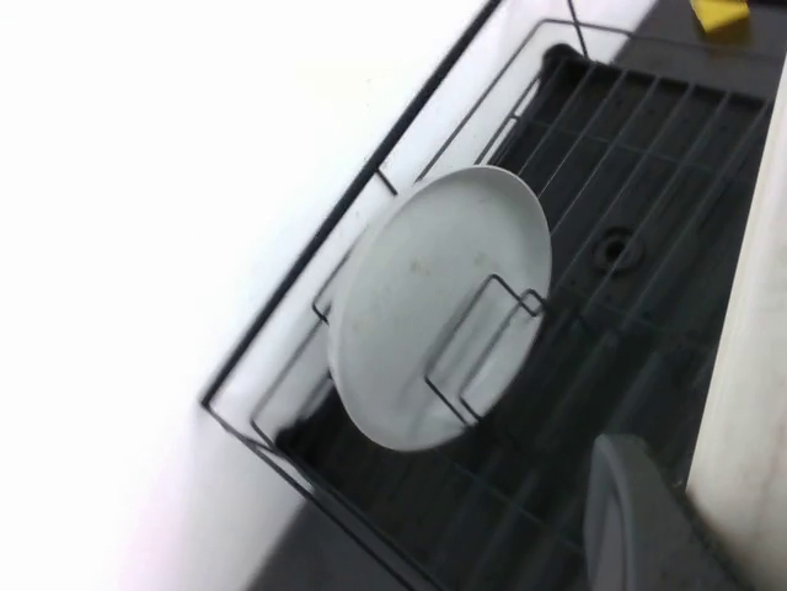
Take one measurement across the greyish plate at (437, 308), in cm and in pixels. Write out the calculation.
Real span: about 18.4 cm
Opposite edges: (357, 427), (522, 179)
Span in the image = sqrt((522 - 357)^2 + (427 - 179)^2) = 298 px
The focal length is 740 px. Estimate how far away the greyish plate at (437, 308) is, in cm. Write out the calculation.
Distance = focal length * real span / span in the image = 740 * 18.4 / 298 = 45.7 cm
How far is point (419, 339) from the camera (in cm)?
48.9
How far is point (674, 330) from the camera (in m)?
0.54
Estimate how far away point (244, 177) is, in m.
0.46
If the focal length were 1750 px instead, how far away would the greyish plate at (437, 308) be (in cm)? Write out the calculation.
Distance = focal length * real span / span in the image = 1750 * 18.4 / 298 = 108.1 cm
